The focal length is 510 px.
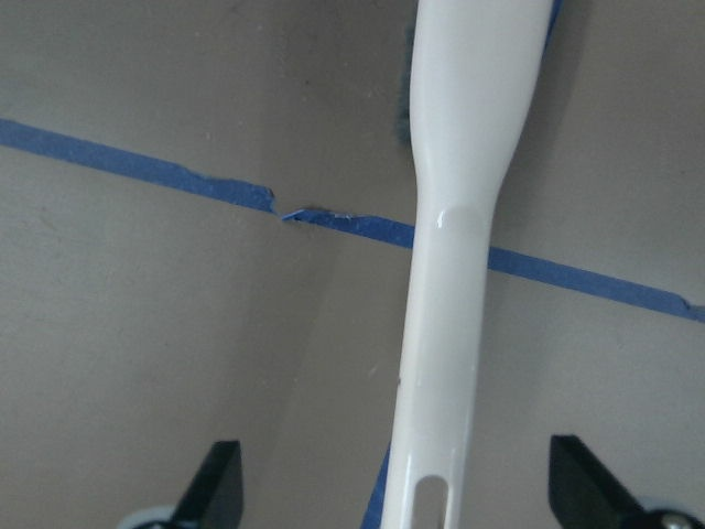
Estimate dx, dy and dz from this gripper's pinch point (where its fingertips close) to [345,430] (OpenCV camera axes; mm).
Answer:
(-16, 19, 80)

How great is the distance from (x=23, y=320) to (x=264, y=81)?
143 mm

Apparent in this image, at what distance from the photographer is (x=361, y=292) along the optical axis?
22.1 cm

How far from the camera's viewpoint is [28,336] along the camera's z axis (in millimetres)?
218

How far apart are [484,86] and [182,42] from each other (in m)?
0.112

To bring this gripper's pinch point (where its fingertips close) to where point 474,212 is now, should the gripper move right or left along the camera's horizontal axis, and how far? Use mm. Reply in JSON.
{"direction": "right", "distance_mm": 27}

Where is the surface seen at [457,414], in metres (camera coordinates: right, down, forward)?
(0.035, 0.051, 0.174)

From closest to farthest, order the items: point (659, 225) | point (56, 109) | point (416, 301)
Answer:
point (416, 301) → point (56, 109) → point (659, 225)

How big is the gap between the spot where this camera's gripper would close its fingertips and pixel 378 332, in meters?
0.072

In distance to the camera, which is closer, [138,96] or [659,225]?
[138,96]

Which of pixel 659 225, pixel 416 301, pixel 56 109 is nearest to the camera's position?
pixel 416 301

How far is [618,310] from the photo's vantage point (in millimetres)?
230

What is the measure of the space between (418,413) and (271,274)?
3.35 inches

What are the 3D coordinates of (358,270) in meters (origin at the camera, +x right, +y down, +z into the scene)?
(0.002, 0.002, 0.218)

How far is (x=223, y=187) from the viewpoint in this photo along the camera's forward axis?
205mm

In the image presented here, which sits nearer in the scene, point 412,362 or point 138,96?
point 412,362

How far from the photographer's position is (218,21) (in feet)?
0.618

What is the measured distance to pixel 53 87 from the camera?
0.191 metres

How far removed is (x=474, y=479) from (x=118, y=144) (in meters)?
0.221

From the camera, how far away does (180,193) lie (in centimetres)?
20.5

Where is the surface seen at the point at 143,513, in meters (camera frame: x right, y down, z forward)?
(-0.102, 0.120, 0.247)

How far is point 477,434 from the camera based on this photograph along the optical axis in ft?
0.802

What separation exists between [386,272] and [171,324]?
9.5 centimetres

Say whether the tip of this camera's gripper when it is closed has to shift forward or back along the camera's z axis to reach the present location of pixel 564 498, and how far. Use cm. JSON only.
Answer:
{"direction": "back", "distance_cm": 2.5}

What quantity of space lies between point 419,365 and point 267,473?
118 mm

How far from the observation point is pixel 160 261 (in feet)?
0.697

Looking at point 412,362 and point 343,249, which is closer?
point 412,362
